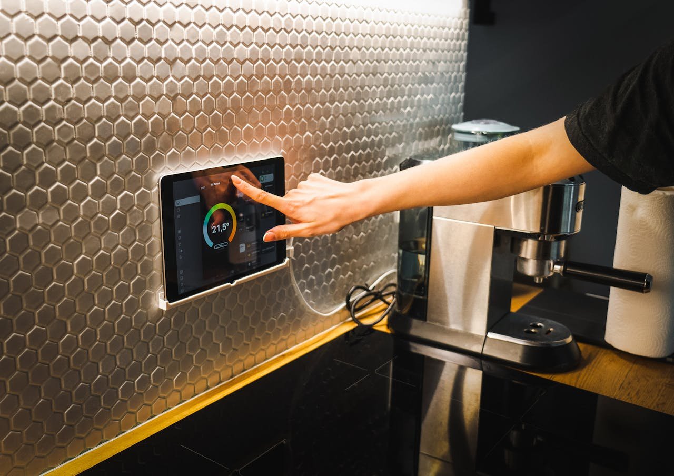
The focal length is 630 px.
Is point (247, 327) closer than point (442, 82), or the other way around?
point (247, 327)

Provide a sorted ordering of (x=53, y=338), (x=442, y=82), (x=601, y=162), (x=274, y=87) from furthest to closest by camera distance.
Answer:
(x=442, y=82)
(x=274, y=87)
(x=53, y=338)
(x=601, y=162)

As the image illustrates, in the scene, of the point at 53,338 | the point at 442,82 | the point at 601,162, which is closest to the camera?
the point at 601,162

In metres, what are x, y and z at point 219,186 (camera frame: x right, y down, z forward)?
(-0.18, -0.08, 0.95)

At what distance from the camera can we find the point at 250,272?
1.04 meters

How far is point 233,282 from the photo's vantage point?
1.01 metres

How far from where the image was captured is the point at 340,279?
1302 millimetres

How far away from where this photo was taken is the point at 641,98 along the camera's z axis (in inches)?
23.9

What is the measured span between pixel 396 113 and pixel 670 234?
0.58 meters

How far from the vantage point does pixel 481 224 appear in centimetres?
114

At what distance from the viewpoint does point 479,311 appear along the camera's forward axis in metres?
1.18

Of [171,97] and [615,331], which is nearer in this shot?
[171,97]

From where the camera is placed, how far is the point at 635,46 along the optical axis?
138 centimetres

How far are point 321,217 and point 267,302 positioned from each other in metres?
0.40

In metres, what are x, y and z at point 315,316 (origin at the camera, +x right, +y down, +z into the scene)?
(-0.04, 0.16, 1.25)

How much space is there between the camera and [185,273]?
0.93m

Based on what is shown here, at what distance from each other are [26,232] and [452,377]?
2.33 ft

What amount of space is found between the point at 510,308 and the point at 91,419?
0.84 m

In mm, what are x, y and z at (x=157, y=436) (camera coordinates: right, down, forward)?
(-254, 281, 893)

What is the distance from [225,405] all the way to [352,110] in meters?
0.61

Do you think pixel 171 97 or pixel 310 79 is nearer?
pixel 171 97

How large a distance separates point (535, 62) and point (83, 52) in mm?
1105

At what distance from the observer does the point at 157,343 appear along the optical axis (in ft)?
3.07
